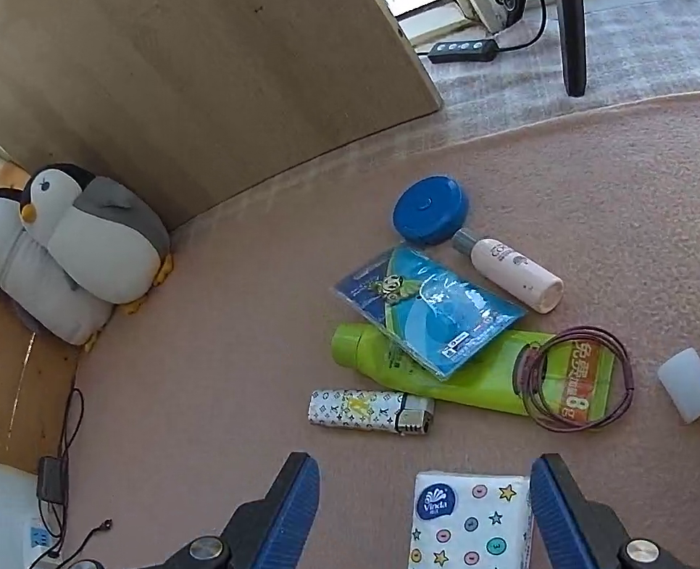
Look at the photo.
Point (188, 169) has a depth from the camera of 0.479 m.
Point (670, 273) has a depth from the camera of 0.182 m.
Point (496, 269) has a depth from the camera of 0.228 m.
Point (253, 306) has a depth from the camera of 0.376 m.
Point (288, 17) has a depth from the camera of 0.312 m.
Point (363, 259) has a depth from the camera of 0.318 m.
